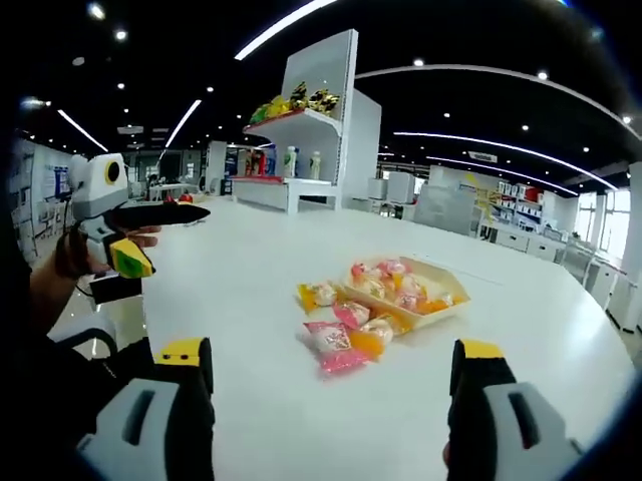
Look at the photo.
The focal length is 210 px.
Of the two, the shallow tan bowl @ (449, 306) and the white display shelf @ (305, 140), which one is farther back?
The white display shelf
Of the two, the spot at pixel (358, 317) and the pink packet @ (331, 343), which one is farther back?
The spot at pixel (358, 317)
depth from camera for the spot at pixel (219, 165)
631.7 cm
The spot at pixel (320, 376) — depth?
16.6 cm
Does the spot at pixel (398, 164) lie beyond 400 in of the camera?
Nope
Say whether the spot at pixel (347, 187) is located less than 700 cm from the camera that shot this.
Yep
